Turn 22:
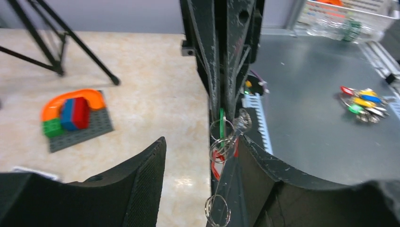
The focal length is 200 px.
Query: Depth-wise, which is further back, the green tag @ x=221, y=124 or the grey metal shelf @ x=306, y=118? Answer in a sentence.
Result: That's the grey metal shelf.
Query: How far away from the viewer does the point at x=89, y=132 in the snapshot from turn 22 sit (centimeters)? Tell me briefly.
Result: About 43.4 centimetres.
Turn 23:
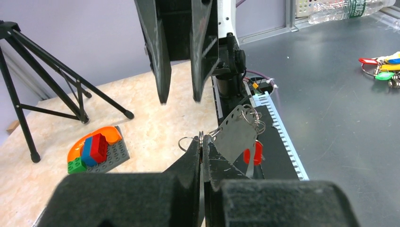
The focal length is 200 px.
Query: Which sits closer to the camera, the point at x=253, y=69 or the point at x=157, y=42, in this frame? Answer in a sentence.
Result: The point at x=157, y=42 sits closer.
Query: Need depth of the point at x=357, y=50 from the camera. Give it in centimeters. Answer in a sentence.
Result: The camera is 52.4 centimetres from the point at x=357, y=50.
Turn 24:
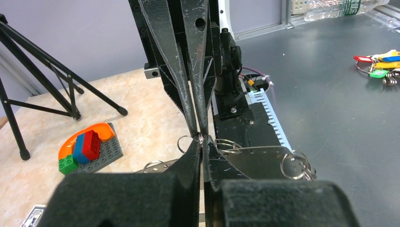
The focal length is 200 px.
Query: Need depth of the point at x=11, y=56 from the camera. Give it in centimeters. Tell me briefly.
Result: Estimated at 73.9 centimetres.
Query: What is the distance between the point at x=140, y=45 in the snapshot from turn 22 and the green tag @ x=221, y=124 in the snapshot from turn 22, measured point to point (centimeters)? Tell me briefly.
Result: Just about 57.3 centimetres.
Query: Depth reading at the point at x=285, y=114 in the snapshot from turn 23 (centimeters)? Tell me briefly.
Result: Estimated at 43.5 centimetres.
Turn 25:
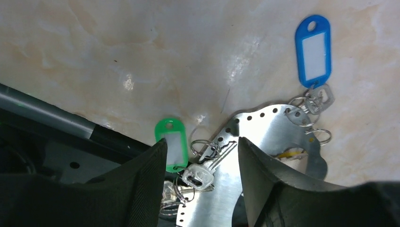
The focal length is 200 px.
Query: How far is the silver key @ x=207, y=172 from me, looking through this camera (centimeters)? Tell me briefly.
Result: Looks like 16.6 centimetres.
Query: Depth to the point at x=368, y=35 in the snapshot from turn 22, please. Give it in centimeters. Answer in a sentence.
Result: Its depth is about 67.6 centimetres.
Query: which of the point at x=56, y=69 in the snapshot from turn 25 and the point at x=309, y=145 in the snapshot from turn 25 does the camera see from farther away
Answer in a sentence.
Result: That would be the point at x=309, y=145 in the snapshot from turn 25.
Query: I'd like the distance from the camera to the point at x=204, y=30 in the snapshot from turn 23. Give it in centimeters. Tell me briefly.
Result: 16.3 centimetres from the camera.
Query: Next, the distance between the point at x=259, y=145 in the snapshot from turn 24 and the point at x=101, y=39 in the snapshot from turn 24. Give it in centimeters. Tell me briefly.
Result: Somewhere around 64.5 centimetres.
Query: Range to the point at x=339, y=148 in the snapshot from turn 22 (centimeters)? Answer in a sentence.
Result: It's about 44.3 centimetres away.
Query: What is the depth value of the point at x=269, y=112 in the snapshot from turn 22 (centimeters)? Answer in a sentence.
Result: It's about 49.7 centimetres away.
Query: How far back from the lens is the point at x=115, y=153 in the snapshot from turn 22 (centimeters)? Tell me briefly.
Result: Looks like 41.7 centimetres.
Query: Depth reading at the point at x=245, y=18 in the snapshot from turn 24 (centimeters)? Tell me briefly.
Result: 69.7 centimetres, roughly.
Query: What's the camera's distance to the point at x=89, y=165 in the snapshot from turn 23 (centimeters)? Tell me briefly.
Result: Looks like 46.0 centimetres.
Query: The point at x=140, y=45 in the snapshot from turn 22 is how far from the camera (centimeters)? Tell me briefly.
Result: Approximately 63.9 centimetres.
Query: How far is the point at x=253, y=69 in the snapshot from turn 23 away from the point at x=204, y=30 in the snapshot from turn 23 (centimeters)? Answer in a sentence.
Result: The distance is about 44.3 centimetres.
